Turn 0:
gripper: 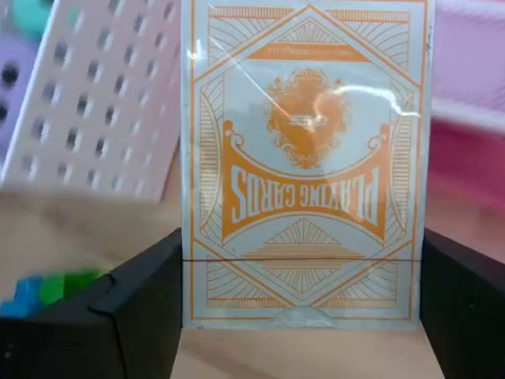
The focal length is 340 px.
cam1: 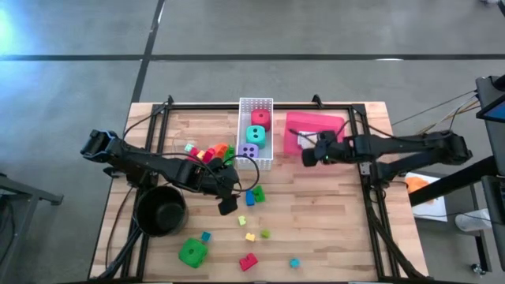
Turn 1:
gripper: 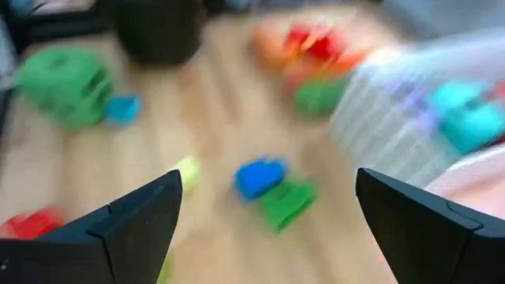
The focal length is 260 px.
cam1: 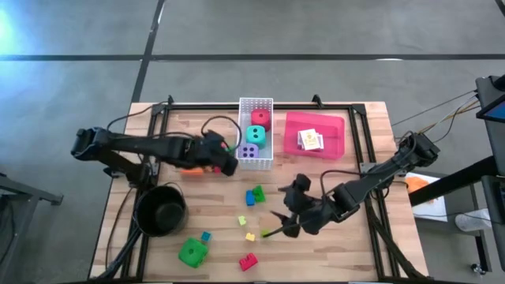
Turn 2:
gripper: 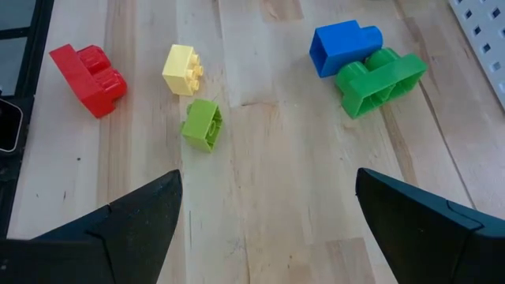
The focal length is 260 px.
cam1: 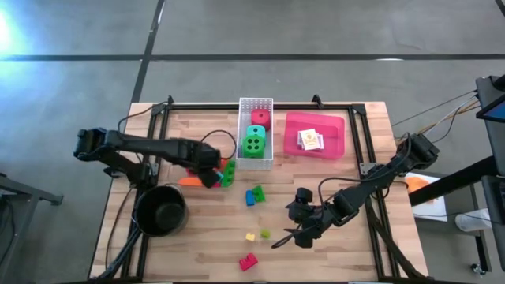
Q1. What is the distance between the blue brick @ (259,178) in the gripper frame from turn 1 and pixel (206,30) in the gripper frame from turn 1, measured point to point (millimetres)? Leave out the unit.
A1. 359

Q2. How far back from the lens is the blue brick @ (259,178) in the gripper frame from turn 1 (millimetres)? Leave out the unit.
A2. 295

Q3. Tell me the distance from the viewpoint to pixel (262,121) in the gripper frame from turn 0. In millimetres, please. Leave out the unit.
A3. 89

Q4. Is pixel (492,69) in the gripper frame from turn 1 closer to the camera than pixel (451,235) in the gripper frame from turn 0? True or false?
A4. false

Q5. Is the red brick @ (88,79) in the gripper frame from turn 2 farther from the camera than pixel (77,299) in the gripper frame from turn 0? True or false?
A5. true

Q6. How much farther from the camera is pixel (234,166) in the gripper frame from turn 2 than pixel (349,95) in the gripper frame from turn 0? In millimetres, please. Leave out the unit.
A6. 128

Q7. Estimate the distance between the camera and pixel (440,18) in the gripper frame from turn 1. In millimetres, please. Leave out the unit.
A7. 603

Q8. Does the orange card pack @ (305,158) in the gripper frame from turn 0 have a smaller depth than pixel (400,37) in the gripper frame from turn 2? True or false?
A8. true

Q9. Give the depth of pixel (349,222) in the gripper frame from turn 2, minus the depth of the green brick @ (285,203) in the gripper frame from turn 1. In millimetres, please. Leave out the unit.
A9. -82

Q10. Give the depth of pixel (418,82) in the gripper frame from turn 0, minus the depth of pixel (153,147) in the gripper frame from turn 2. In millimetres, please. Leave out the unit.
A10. -137

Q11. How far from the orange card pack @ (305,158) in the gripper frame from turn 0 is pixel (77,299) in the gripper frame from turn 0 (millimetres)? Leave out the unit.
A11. 59

